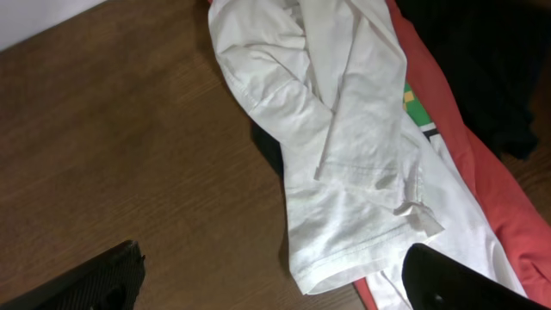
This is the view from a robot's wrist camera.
Could you estimate how far point (492, 158) is from the camera (centimetres)? Use a full sentence. -> In this image, the depth of point (492, 158) is roughly 28 cm.
how far away is point (284, 204) from point (155, 17)
Answer in centimetres. Use a full sentence. -> The estimated distance from point (284, 204) to point (155, 17) is 25 cm.
How far off is point (284, 204) from whoever took this picture (centimetres)? Use a full sentence. -> The camera's distance to point (284, 204) comes out to 29 cm.
